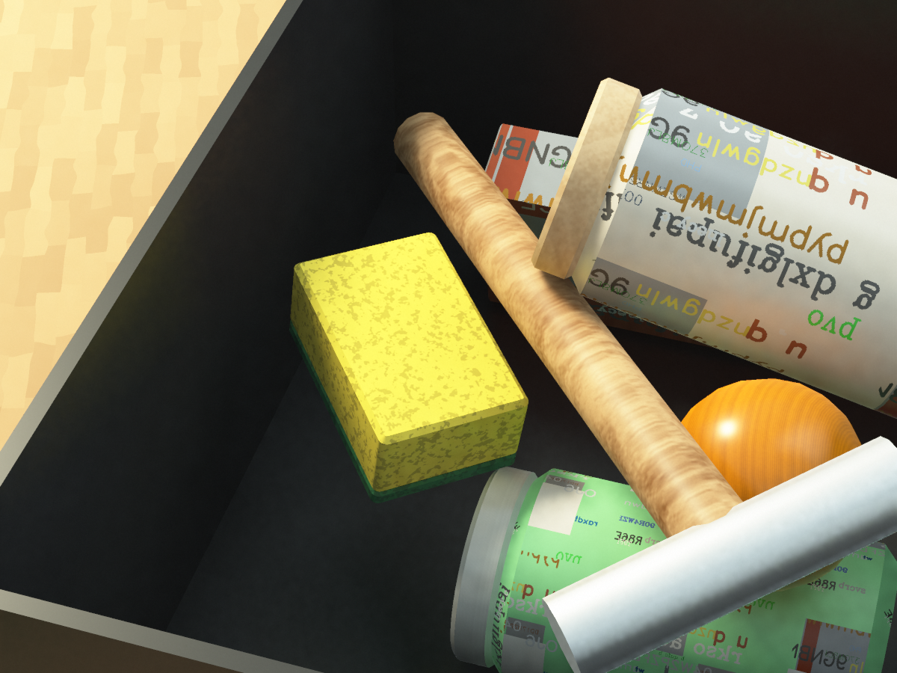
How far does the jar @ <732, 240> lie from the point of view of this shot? The jar @ <732, 240> sits 59.6 cm from the camera.
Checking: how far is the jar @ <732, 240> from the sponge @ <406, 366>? Going straight from the jar @ <732, 240> to the sponge @ <406, 366> covers 12.2 cm.
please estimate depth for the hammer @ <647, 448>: In this image, the depth of the hammer @ <647, 448> is roughly 56.2 cm.
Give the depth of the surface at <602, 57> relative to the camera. The camera sees the surface at <602, 57> at a depth of 80.4 cm.
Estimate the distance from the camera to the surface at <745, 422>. Relative to the camera, the surface at <745, 422> sits at a depth of 57.4 cm.
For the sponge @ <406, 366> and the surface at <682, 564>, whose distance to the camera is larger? In terms of distance to the camera, between the sponge @ <406, 366> and the surface at <682, 564> the larger belongs to the sponge @ <406, 366>.
